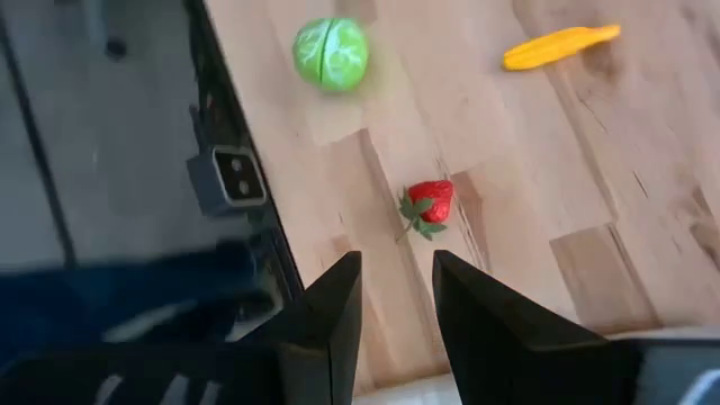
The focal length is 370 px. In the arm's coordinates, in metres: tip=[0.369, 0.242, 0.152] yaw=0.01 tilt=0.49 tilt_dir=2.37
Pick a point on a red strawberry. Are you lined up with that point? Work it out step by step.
Red strawberry: pixel (428, 203)
Where the gripper would land: (461, 226)
Error right in the picture ≈ -0.018 m
Error up in the picture ≈ 0.015 m
Picture right, in the arm's axes = (cos(yaw), sin(yaw)) = (cos(0.01), sin(0.01)) = (1.000, 0.010)
Picture up, in the arm's axes = (-sin(yaw), cos(yaw)) = (-0.010, 1.000)
Move = error right × picture right + error up × picture up = -0.018 × (1.000, 0.010) + 0.015 × (-0.010, 1.000) = (-0.018, 0.015) m
Target = tip + move = (0.369, 0.242) + (-0.018, 0.015) = (0.351, 0.257) m
Length of the move = √((-0.018)² + 0.015²) = 0.023 m
Lined up (within 0.02 m)? 0.023 ≥ 0.02, so no
